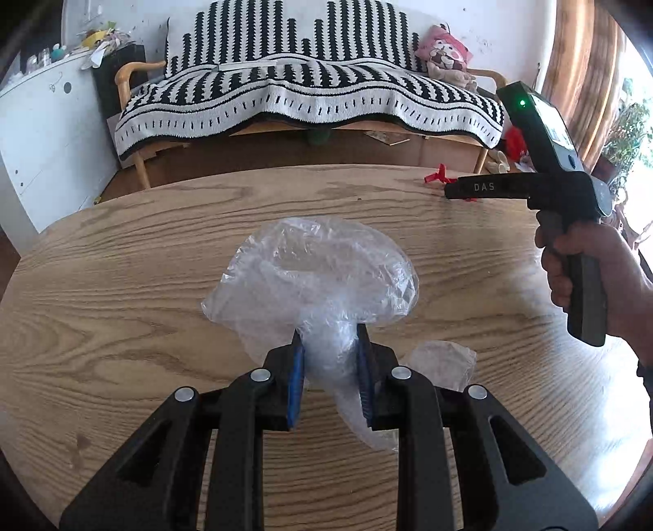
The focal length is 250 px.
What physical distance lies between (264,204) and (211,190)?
67 mm

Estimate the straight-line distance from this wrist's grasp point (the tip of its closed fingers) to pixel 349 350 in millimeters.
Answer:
29

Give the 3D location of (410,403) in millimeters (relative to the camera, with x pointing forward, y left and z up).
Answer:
(61, -24, -40)

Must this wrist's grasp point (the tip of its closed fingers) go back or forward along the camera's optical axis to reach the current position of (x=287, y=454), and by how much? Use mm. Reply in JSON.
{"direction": "back", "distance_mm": 27}

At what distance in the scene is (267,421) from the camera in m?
0.062

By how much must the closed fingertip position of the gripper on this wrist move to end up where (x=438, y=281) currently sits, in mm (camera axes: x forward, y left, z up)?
(50, -86, 22)

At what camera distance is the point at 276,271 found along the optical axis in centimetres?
12.3

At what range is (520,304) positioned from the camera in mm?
171

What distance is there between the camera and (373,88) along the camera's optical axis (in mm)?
694

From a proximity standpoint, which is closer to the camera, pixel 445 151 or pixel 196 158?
pixel 196 158

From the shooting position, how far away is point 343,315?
113 mm

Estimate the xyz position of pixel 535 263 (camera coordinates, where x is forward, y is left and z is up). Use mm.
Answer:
(204, -225, 2)

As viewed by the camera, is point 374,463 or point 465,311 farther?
point 465,311

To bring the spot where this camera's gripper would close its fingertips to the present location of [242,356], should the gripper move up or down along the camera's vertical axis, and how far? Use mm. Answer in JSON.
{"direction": "down", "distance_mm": 20}

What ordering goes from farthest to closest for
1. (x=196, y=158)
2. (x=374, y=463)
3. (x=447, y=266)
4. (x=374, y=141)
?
(x=374, y=141) > (x=196, y=158) > (x=447, y=266) > (x=374, y=463)

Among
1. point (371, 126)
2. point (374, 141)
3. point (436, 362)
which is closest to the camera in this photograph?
point (436, 362)

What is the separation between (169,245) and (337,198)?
0.529ft

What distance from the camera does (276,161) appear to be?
1135 mm

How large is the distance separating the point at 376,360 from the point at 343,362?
0.022 m

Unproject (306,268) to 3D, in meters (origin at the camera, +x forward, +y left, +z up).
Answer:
(0.126, 0.011, -0.002)

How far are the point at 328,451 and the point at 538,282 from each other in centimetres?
24.2

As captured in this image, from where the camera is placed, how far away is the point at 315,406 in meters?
0.122

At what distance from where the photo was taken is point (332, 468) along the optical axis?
3.91 inches

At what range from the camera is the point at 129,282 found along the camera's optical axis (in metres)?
0.159

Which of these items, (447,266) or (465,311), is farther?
(447,266)

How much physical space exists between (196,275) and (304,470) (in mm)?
150

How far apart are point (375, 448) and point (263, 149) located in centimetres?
138.4
